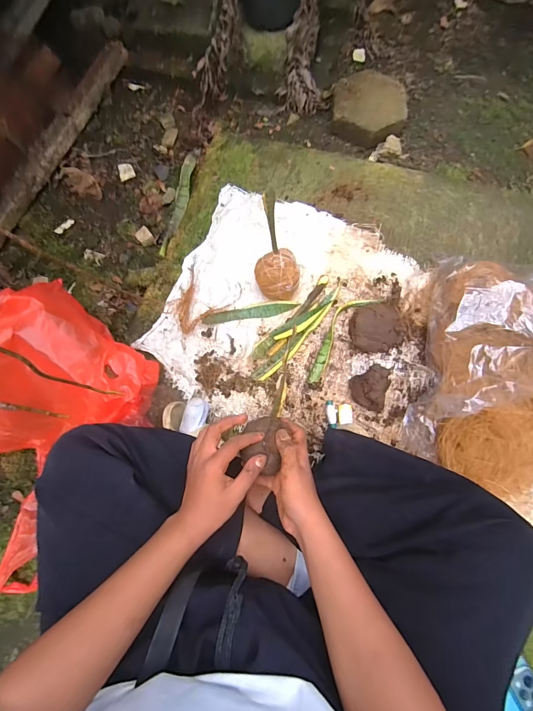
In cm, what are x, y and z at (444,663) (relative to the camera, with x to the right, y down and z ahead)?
(18.6, 32.1, 36.1)

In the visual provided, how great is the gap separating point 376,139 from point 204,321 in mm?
691

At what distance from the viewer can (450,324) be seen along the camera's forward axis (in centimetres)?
65.6

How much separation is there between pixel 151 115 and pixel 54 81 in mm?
273

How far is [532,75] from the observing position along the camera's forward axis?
1.01 metres

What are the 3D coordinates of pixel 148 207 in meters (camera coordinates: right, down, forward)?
(-0.304, -0.381, 0.889)

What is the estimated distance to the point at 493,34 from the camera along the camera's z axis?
43.43 inches

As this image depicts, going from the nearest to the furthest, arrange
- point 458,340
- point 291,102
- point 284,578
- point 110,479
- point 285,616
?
1. point 285,616
2. point 110,479
3. point 284,578
4. point 458,340
5. point 291,102

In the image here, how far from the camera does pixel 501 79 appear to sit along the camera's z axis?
1023 millimetres

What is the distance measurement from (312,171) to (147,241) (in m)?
0.46

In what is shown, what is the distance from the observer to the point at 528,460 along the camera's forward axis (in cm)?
60.3

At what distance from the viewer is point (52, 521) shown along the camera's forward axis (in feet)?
1.45

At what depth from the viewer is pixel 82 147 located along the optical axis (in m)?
0.97

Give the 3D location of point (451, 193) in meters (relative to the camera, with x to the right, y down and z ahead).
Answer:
(0.466, -0.408, 0.869)

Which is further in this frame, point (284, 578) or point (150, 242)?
point (150, 242)

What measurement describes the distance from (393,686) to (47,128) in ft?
4.30

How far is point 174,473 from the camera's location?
0.51 m

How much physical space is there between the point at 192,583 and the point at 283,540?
6.49 inches

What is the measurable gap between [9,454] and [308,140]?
1054mm

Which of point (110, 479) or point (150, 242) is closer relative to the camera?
point (110, 479)

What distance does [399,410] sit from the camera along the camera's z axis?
698 millimetres

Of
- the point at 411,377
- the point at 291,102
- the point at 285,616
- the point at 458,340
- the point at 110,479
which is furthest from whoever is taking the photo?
the point at 291,102

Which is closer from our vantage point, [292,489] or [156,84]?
[292,489]
